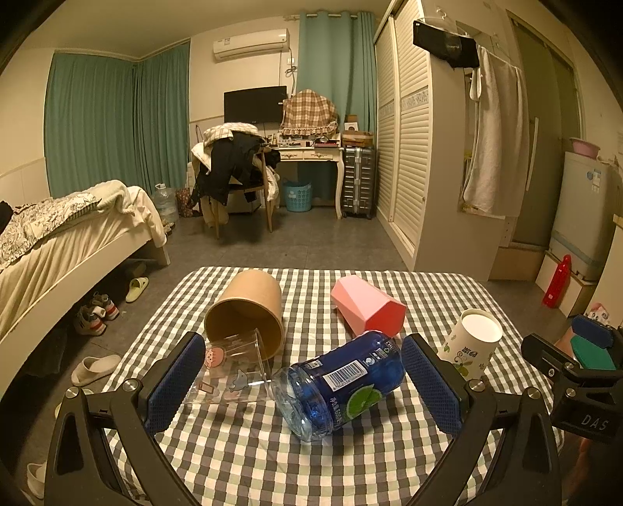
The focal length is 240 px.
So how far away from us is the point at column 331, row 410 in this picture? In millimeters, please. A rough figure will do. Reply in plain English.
The camera is separated from the point at column 331, row 410 by 154 mm.
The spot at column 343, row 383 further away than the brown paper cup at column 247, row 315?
Nope
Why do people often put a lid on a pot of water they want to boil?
To trap heat so it boils faster
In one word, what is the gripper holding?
Nothing
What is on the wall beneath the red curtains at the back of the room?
The curtains are green, not red.
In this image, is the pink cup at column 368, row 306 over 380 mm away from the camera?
Nope
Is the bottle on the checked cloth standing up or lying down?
The bottle is lying on its side.
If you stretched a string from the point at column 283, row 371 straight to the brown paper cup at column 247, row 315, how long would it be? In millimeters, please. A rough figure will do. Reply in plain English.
distance from the point at column 283, row 371 to the brown paper cup at column 247, row 315 is roughly 96 mm
